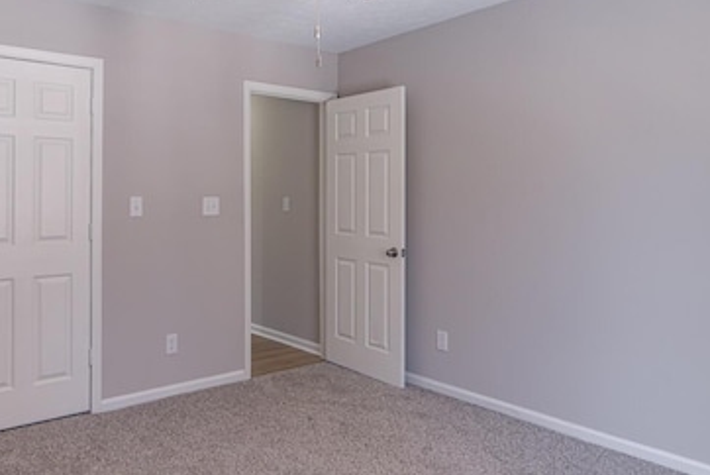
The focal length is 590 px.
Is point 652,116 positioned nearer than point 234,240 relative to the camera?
Yes

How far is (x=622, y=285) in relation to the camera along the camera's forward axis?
315cm

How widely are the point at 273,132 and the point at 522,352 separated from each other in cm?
268

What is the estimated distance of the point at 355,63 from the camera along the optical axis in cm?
429

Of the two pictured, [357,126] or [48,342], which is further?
[357,126]

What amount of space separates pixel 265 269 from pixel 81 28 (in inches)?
107

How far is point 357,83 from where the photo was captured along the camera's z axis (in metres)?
4.29

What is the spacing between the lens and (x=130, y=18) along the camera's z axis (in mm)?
3224

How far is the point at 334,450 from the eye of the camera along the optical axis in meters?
2.97

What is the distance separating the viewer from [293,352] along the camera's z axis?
4724 millimetres

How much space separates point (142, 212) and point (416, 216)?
178 centimetres

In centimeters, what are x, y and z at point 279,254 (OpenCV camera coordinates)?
(-67, 14, 505)

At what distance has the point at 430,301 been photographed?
3.97 meters

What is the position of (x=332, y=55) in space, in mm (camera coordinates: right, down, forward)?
(-184, -1382, 4385)

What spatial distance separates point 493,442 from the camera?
3.21m

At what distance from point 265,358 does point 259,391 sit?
0.80 meters

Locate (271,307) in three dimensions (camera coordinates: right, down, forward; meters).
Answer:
(-0.76, 0.60, 5.18)

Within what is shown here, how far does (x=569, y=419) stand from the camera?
3.38 m

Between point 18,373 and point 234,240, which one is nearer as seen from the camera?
point 18,373

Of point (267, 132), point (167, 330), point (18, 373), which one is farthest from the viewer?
point (267, 132)

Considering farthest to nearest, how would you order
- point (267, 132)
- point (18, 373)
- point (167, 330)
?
point (267, 132) → point (167, 330) → point (18, 373)

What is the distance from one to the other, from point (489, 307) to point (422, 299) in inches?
19.1

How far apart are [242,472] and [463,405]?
1.54 metres
